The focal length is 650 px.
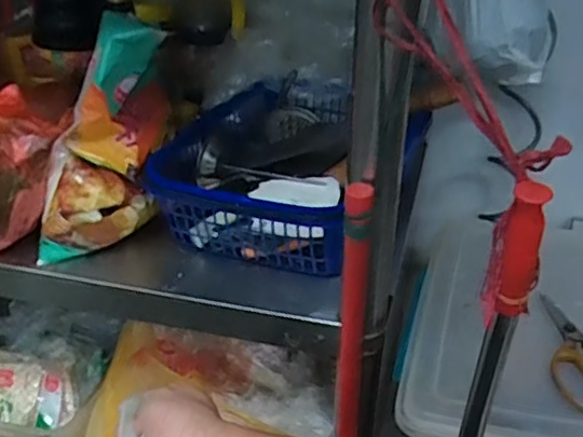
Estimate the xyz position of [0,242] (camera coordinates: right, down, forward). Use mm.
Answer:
(-307, 26, 720)

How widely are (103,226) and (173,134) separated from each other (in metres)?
0.157

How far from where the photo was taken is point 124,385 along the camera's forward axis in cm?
86.6

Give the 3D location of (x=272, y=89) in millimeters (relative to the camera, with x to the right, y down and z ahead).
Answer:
(-26, -190, 963)

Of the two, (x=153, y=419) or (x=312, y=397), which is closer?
(x=153, y=419)

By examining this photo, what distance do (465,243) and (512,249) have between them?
1.696 feet

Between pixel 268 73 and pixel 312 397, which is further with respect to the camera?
pixel 268 73

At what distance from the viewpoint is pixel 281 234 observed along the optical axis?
0.673m

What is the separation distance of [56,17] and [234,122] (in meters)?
0.318

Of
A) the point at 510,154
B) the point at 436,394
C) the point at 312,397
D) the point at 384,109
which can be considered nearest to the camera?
the point at 510,154

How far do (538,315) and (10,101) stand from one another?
0.641m

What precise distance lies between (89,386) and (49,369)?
0.064 metres

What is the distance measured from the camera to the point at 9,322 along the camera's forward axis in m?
1.096

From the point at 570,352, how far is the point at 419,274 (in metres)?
0.494

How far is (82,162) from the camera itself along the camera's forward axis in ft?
2.341

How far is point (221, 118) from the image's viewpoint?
0.910 m

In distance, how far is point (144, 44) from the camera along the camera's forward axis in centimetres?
67.1

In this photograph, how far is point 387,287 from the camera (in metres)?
0.618

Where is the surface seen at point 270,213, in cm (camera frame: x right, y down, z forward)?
(-2.0, -0.5, 63.9)

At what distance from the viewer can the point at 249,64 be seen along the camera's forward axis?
943 millimetres

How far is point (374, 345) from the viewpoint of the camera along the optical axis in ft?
2.062

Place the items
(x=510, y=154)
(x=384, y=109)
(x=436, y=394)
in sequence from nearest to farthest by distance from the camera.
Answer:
(x=510, y=154) < (x=384, y=109) < (x=436, y=394)
